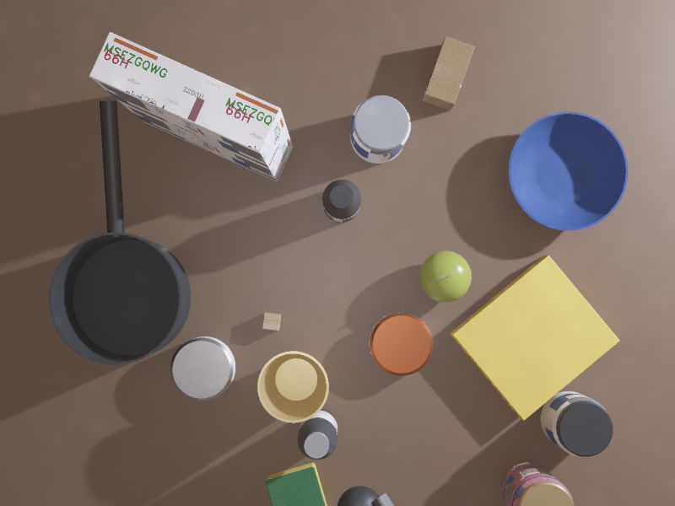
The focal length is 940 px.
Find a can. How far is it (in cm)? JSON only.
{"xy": [202, 368], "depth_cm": 125.6}
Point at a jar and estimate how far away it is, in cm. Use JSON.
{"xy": [380, 129], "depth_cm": 118.8}
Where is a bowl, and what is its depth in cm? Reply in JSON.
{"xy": [568, 170], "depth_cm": 129.6}
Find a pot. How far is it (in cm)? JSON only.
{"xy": [117, 281], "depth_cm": 129.1}
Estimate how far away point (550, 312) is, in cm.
126.1
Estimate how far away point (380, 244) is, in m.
1.297
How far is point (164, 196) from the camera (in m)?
1.299
